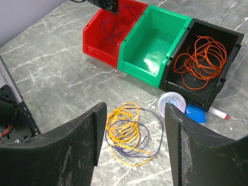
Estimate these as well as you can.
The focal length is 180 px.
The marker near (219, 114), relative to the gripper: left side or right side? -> Right.
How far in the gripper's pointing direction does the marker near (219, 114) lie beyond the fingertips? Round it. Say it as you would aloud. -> Thirteen centimetres.
